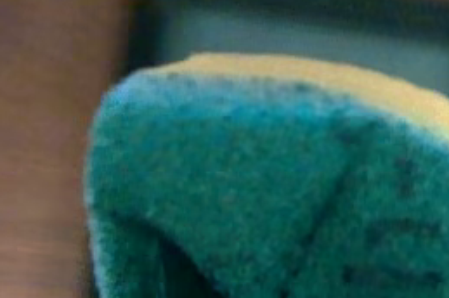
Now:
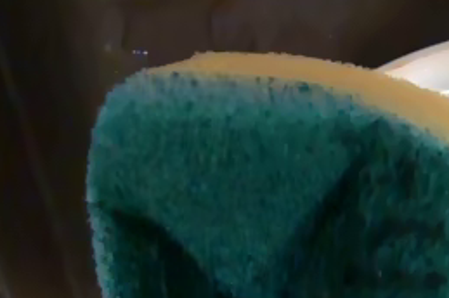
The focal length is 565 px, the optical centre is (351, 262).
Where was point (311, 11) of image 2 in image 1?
out of view
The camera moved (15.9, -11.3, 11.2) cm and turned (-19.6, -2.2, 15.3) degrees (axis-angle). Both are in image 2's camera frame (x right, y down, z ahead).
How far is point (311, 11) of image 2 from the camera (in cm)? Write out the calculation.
Same point in image 1: out of view, so can't triangulate
Depth ≈ 14.4 cm
